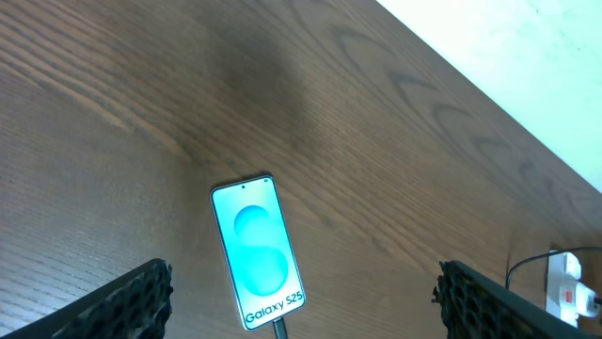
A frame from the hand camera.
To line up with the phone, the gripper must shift left.
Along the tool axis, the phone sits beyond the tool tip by 18.1 cm.
